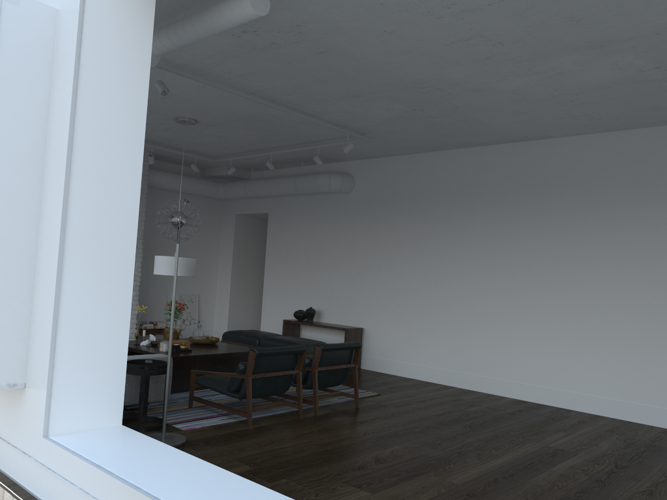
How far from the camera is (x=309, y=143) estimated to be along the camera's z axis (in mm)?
8191

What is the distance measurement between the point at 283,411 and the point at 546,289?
3.51 m

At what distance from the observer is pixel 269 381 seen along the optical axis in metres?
5.28

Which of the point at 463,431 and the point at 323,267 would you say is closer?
the point at 463,431

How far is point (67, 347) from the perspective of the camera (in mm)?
2555

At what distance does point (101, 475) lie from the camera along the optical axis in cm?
285

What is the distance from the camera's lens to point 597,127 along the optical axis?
21.3 feet

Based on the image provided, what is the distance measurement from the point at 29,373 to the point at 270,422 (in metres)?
2.31

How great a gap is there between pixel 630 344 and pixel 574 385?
793 millimetres

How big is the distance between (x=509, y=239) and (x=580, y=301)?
116 centimetres

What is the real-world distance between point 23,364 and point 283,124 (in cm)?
452

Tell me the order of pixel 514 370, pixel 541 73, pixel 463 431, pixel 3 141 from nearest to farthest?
pixel 3 141, pixel 541 73, pixel 463 431, pixel 514 370

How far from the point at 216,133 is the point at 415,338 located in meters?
3.98

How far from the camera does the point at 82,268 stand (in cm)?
260

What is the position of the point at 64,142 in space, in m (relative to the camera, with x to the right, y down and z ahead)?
(-1.59, -0.64, 3.42)

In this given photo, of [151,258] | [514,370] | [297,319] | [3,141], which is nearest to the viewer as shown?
[3,141]

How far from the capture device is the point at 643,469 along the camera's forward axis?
4.55 metres

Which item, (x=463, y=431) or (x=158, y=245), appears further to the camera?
(x=158, y=245)

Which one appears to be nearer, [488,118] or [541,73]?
[541,73]

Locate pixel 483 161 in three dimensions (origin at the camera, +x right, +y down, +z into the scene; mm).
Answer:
(1995, -1173, 7675)

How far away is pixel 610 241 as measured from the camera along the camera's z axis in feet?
21.5

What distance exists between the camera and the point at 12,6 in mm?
3434

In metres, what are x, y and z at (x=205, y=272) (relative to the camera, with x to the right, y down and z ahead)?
(-2.45, 0.43, 11.06)
